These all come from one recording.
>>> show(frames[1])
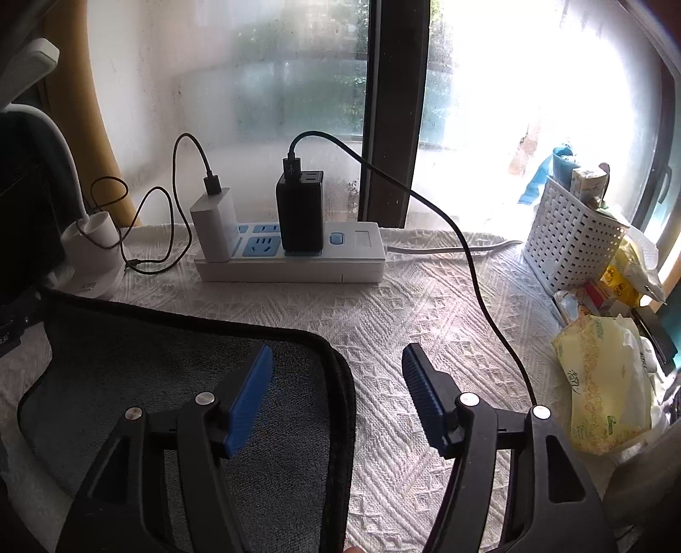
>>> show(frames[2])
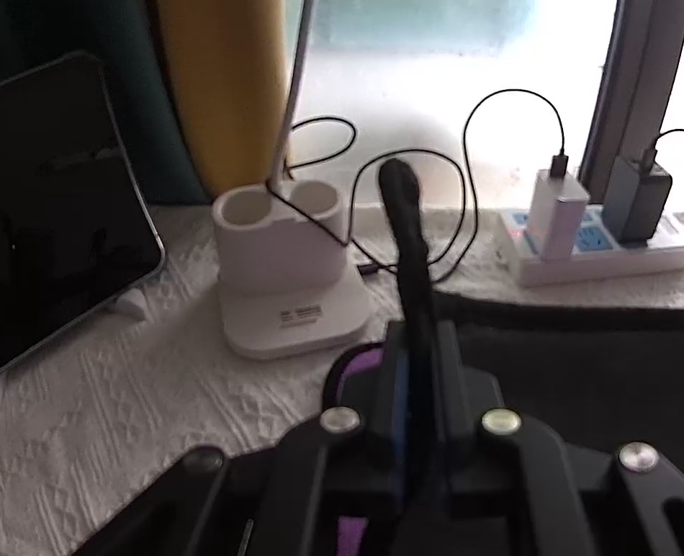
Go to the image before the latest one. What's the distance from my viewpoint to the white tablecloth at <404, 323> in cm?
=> 21.5 centimeters
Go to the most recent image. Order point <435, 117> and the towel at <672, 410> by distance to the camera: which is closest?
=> the towel at <672, 410>
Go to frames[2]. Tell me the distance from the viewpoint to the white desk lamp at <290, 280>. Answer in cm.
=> 30.3 centimeters
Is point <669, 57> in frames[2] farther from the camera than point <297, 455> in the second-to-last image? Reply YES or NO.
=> YES
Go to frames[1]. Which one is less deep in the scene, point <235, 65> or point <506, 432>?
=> point <506, 432>
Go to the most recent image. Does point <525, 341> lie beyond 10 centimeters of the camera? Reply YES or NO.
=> YES
